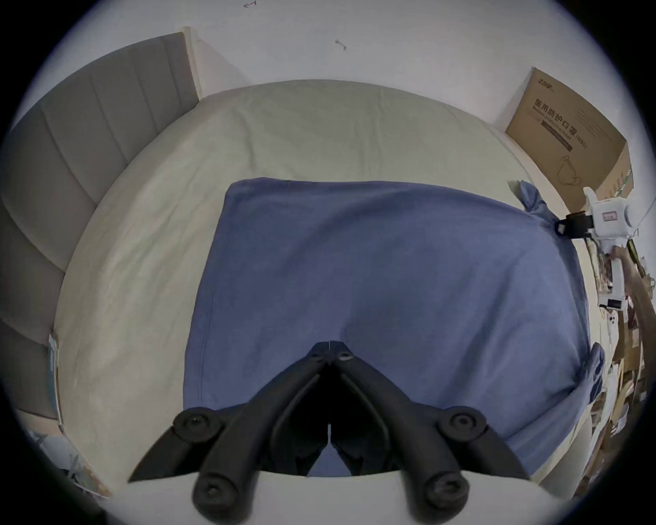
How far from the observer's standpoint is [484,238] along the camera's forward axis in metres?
0.187

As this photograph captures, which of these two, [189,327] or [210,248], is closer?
[189,327]

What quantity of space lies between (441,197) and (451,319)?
0.147 metres

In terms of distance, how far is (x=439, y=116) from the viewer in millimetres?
403

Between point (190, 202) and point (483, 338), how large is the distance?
1.138 feet

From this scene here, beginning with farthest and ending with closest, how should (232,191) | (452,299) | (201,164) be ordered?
(201,164) > (232,191) > (452,299)

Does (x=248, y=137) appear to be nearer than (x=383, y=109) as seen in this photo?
Yes

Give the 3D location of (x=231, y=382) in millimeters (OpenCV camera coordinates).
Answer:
(-72, 89, 115)

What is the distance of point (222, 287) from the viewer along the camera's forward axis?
5.77 inches

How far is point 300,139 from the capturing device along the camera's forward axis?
0.254m

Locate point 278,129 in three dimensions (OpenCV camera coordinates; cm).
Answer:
(-8.4, -22.8, 27.3)

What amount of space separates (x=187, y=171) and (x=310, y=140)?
19.3cm

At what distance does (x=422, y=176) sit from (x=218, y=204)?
257 mm

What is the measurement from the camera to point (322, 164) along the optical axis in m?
0.222

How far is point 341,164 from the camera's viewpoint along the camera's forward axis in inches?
8.80

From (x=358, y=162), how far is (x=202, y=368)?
0.276 m

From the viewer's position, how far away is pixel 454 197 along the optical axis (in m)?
0.209

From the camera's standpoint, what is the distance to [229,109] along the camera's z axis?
0.354 m

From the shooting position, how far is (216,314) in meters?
0.136

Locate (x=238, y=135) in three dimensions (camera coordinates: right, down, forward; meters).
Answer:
(-0.153, -0.219, 0.264)

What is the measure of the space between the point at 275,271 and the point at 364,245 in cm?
8.2

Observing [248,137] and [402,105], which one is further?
[402,105]

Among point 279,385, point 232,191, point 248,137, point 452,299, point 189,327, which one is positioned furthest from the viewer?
point 248,137
